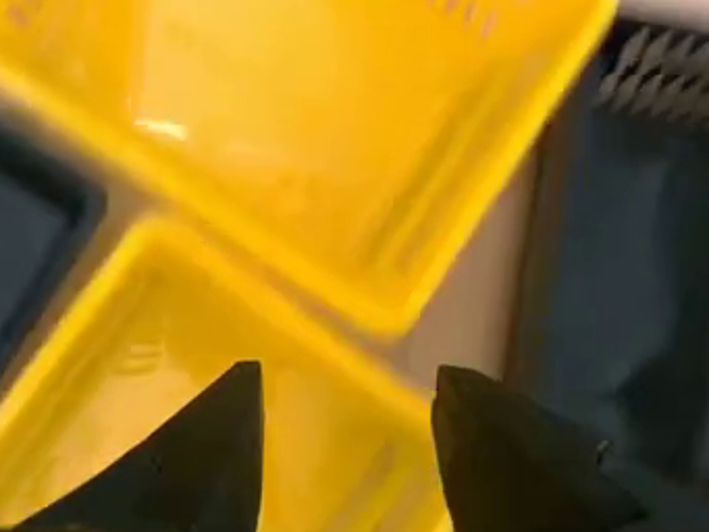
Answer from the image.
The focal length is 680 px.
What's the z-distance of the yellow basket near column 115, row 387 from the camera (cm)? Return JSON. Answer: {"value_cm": 21.5}
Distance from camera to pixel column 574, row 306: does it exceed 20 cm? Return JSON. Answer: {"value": true}
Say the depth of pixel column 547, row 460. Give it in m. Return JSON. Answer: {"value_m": 0.074}
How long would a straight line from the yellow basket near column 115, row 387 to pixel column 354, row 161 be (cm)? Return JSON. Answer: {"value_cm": 11.0}
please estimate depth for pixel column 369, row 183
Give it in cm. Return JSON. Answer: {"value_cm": 23.0}
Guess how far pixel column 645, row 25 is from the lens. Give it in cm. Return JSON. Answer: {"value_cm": 19.9}
